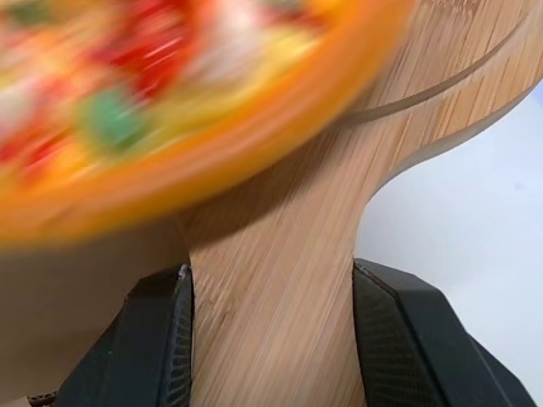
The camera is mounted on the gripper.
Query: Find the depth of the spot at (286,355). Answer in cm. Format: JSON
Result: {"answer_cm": 9.1}
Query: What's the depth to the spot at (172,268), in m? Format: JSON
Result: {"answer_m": 0.096}
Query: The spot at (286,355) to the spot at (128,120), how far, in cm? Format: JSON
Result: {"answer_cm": 5.4}
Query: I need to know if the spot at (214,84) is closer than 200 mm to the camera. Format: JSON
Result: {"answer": true}
